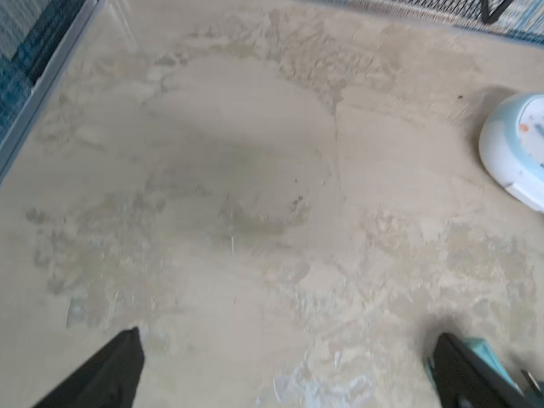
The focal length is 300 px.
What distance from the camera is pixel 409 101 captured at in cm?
28.6

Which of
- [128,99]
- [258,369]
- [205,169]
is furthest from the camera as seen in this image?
[128,99]

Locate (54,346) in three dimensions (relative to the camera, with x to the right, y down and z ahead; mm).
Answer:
(-143, 87, 219)

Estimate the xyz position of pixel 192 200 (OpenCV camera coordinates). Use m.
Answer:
(-0.064, -0.004, 0.250)

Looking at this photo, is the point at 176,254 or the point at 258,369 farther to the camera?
the point at 176,254

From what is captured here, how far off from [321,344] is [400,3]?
1.113 ft

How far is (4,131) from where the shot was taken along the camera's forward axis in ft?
0.902

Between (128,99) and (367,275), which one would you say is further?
(128,99)

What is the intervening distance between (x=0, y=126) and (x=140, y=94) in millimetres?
115

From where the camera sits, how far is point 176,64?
294mm

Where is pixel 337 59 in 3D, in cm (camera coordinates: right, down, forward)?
(6.8, -14.1, 30.0)

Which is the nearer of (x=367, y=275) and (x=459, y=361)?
(x=459, y=361)

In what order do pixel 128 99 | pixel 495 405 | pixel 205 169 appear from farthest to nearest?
pixel 128 99 > pixel 205 169 > pixel 495 405

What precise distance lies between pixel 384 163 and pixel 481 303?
0.128 metres

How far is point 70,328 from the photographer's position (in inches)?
8.73

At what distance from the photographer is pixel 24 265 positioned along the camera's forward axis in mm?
235

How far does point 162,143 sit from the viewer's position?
0.266 m

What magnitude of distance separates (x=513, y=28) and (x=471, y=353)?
0.409m

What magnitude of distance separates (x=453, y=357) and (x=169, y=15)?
0.361 m

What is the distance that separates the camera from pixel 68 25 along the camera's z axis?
313mm

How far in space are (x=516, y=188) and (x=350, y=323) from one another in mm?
173

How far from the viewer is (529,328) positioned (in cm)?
22.2

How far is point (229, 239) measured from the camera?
241mm
